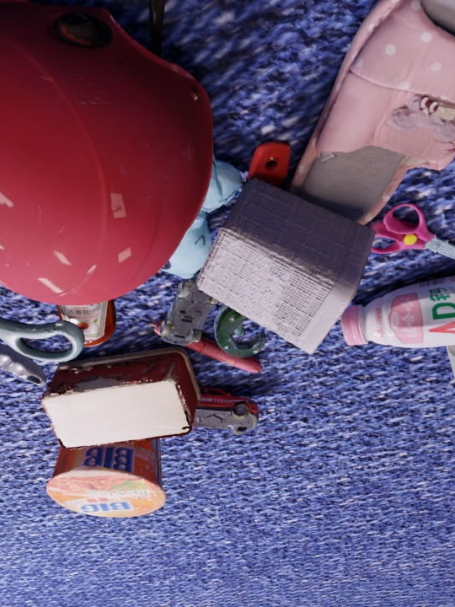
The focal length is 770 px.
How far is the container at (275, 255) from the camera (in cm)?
63.8
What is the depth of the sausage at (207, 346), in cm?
86.7
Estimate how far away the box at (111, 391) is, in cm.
88.9
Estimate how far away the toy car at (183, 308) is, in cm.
79.6
